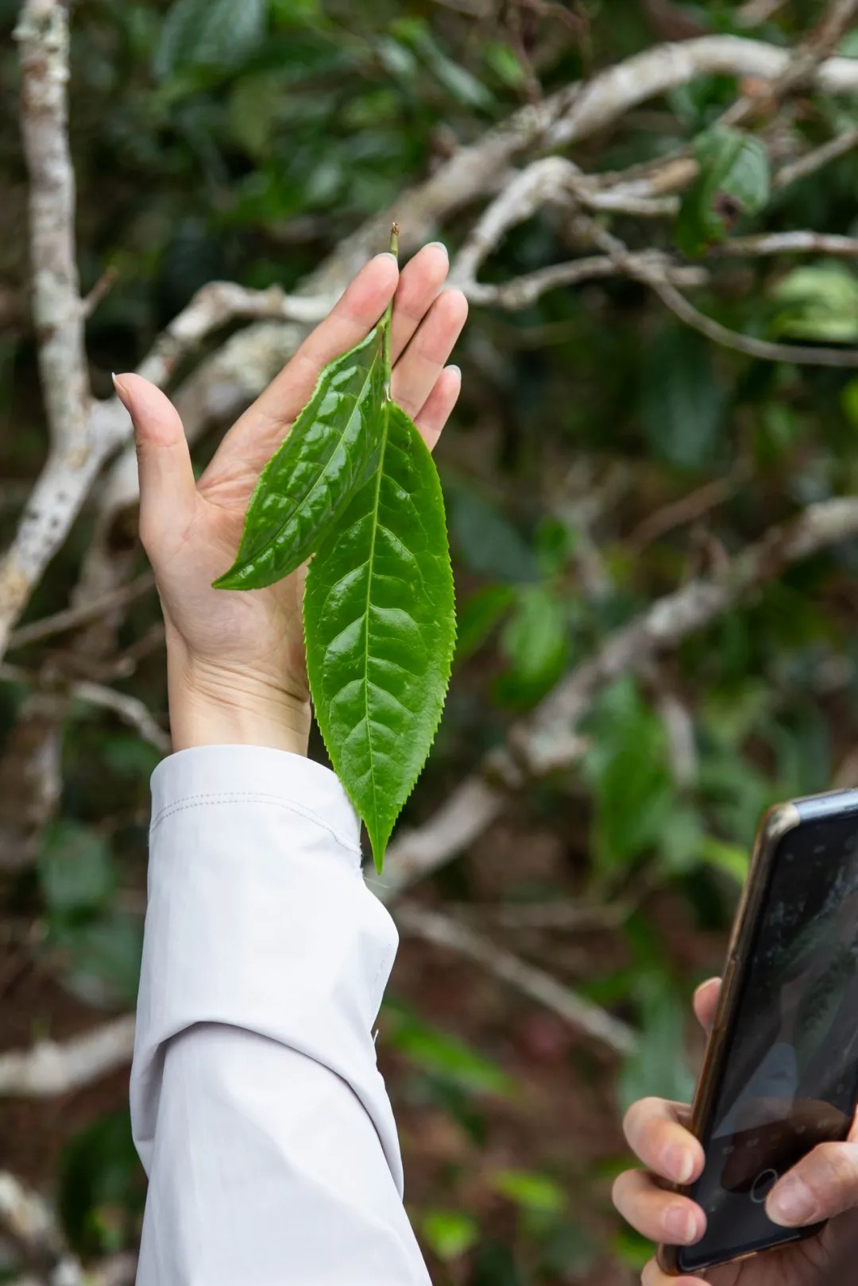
Q: How far does the jacket cuff seen at <253, 787> lie from the point of view of this shot?
A) 119.4 centimetres
B) 68.7 centimetres
C) 39.5 centimetres
D) 22.7 centimetres
A: B
Q: How wide is the large tea leaf seen at <381, 626> where the fingers would close on it?
A) 5.4 centimetres
B) 2.9 centimetres
C) 9.8 centimetres
A: A
Q: How far does the large tea leaf seen at <381, 626> lie from the point of view of this shot?
A) 39.6 centimetres
B) 65.9 centimetres
A: B
